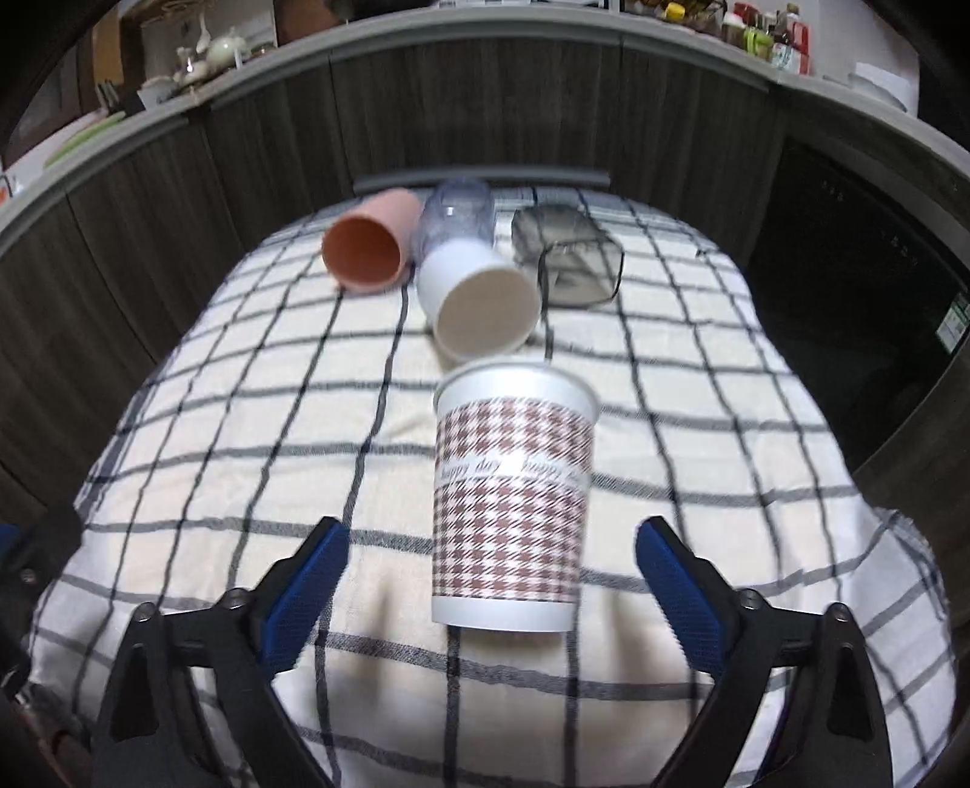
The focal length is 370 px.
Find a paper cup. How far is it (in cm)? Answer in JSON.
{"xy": [513, 447], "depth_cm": 12.3}
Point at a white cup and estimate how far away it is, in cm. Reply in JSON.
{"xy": [479, 302], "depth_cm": 20.6}
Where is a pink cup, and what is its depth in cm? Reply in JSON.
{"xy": [365, 247], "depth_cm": 29.8}
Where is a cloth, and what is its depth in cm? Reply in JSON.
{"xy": [288, 411], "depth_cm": 21.8}
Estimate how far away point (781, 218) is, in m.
0.565
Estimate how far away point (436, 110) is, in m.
0.576
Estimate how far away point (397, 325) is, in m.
0.268
